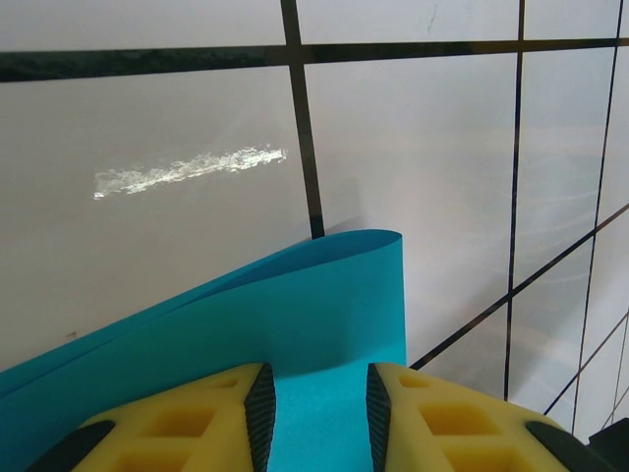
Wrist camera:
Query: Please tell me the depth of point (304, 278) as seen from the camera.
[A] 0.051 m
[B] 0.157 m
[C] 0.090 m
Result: [C]
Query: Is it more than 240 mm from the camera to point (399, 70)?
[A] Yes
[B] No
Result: [B]
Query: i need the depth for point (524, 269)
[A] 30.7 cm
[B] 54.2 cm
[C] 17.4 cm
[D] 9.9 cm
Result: [C]
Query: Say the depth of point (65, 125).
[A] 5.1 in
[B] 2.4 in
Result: [B]
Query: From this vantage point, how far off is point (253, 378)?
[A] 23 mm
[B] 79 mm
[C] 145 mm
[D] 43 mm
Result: [B]
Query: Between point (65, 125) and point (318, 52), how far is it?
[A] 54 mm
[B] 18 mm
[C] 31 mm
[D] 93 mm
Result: [A]
